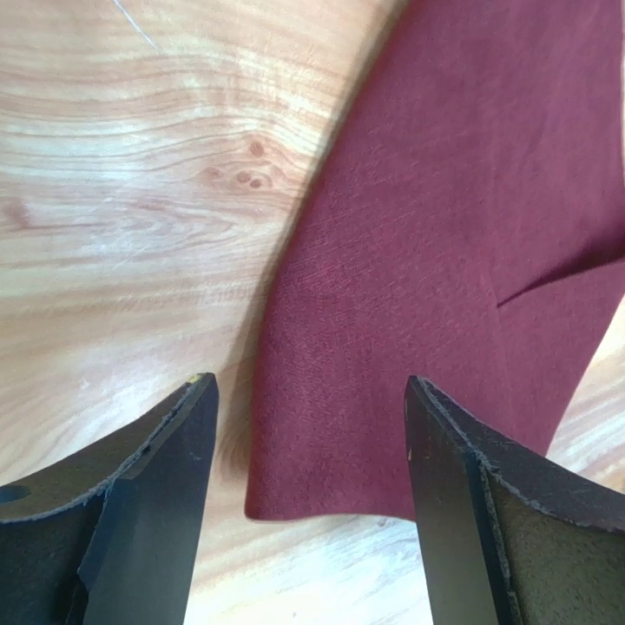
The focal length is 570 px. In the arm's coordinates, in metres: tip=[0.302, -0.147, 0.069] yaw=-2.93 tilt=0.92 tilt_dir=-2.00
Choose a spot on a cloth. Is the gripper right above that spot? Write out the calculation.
Cloth: pixel (469, 246)
Where the gripper would land: (206, 347)
Offset right in the image: about 0.141 m
Offset up in the image: about 0.031 m
Image right, in the arm's axes = (cos(yaw), sin(yaw)) = (cos(-2.93), sin(-2.93)) = (-0.978, -0.210)
Image up, in the arm's axes = (-sin(yaw), cos(yaw)) = (0.210, -0.978)
Move = offset right * image right + offset up * image up = 0.141 * (-0.978, -0.210) + 0.031 * (0.210, -0.978) = (-0.131, -0.060) m
New position = tip + move = (0.302, -0.147) + (-0.131, -0.060) = (0.171, -0.207) m
Length of the move = sqrt((-0.131)^2 + (-0.060)^2) = 0.144 m
Lined up (within 0.02 m)? 0.144 >= 0.02, so no
